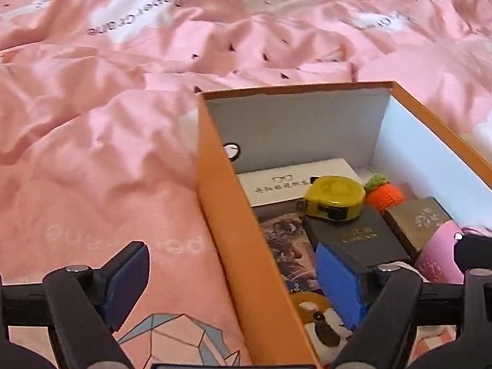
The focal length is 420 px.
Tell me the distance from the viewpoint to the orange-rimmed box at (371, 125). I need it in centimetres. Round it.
45cm.
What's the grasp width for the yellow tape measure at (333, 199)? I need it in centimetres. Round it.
5cm.
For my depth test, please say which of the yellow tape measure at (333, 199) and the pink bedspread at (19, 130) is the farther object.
The pink bedspread.
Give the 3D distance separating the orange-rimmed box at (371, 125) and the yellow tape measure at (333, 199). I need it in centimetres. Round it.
13cm.
